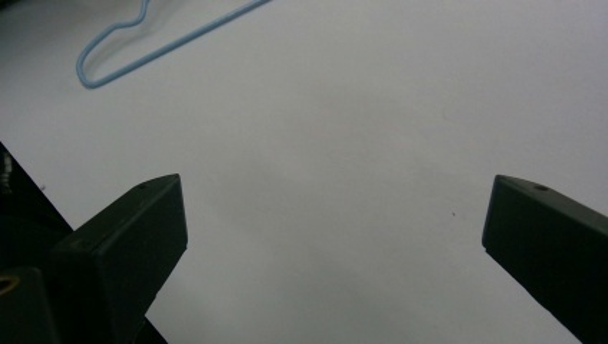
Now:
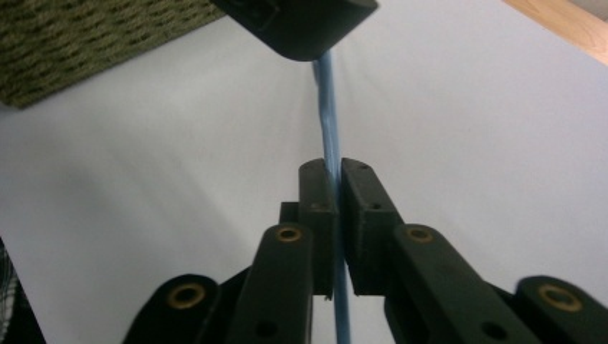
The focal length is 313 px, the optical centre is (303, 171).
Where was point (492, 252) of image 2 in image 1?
[393, 33]
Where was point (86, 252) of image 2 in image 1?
[42, 97]
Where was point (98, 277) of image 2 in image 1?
[54, 110]
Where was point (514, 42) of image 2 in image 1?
out of view
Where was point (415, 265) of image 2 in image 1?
on the gripper
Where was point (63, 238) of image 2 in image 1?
[21, 92]
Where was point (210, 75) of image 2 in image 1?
out of view
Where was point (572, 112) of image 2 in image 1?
out of view
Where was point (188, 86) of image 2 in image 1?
out of view
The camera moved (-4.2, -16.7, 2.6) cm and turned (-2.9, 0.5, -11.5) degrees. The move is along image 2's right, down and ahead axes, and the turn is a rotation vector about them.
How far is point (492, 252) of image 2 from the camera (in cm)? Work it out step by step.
In image 1: (393, 33)
Lens distortion: small
Without the rotation = (393, 33) rotated by (2.9, -0.5, 11.5) degrees = (420, 35)
Parallax in y = 35 − 252 = -217 px
Pixels from centre = 35 − 171 = -136 px
Depth = (focal length × move down − pixels from centre × move ahead) ÷ parallax = (313 × (-16.7) − (-136) × 2.6) ÷ (-217) = (-5227.1 − (-353.6)) ÷ (-217) = -4873.5 ÷ (-217) = 22.5 cm
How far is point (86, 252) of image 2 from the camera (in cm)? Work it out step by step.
In image 1: (42, 97)
Lens distortion: small
Without the rotation = (42, 97) rotated by (2.9, -0.5, 11.5) degrees = (55, 27)
Parallax in y = 27 − 252 = -225 px
Pixels from centre = 27 − 171 = -144 px
Depth = (focal length × move down − pixels from centre × move ahead) ÷ parallax = (313 × (-16.7) − (-144) × 2.6) ÷ (-225) = (-5227.1 − (-374.4)) ÷ (-225) = -4852.7 ÷ (-225) = 21.6 cm
